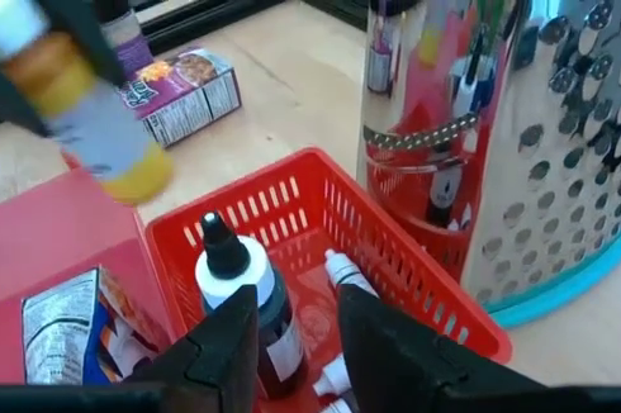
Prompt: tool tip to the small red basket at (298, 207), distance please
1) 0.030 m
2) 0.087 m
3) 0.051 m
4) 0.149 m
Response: 4) 0.149 m

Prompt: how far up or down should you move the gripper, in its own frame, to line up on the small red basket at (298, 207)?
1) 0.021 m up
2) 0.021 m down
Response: 2) 0.021 m down

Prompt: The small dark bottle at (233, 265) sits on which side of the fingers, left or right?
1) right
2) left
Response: 2) left

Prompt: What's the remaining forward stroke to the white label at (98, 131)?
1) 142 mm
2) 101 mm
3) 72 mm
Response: 3) 72 mm

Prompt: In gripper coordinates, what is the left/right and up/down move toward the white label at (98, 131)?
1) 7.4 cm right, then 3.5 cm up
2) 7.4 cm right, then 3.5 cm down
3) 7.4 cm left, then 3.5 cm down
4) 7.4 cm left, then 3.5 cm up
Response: 4) 7.4 cm left, then 3.5 cm up

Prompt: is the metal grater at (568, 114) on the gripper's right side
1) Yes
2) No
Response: 1) Yes

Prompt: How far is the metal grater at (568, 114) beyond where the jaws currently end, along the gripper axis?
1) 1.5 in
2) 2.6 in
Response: 1) 1.5 in

